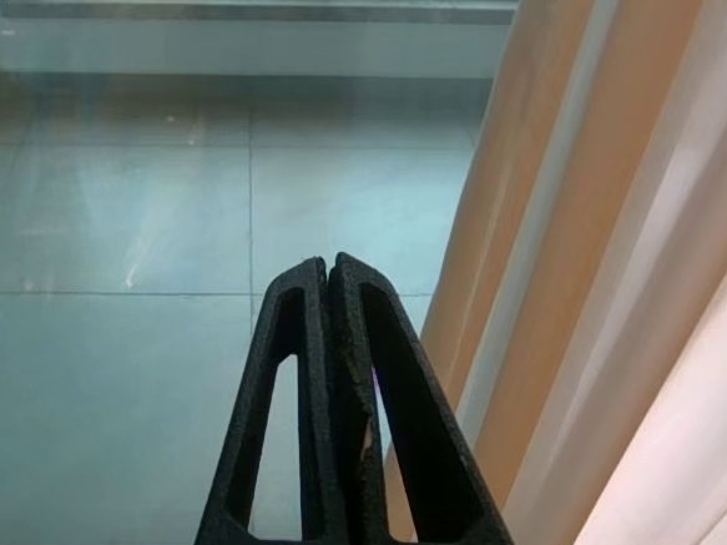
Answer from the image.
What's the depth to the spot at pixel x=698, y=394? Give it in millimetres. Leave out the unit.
819
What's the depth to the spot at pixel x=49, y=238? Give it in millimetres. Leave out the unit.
1632
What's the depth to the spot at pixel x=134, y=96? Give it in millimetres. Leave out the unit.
2044
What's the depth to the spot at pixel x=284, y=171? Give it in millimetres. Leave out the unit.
1875
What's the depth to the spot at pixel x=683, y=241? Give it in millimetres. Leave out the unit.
514
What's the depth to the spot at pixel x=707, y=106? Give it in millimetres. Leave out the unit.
452
